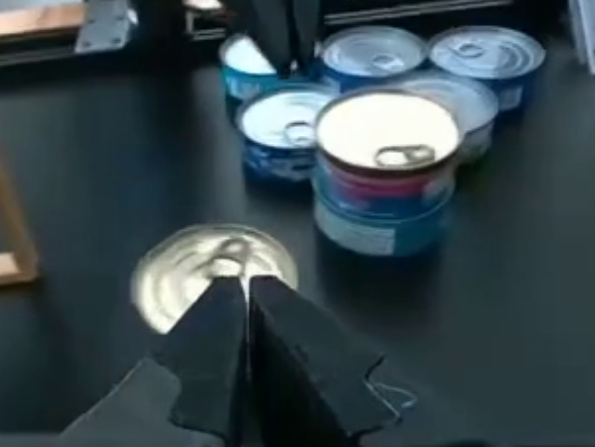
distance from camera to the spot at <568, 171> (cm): 47.3
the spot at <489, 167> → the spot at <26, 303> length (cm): 32.8
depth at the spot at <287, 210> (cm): 44.5
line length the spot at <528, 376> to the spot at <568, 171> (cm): 18.0
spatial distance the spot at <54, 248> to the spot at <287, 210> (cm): 16.3
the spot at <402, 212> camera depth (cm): 38.3
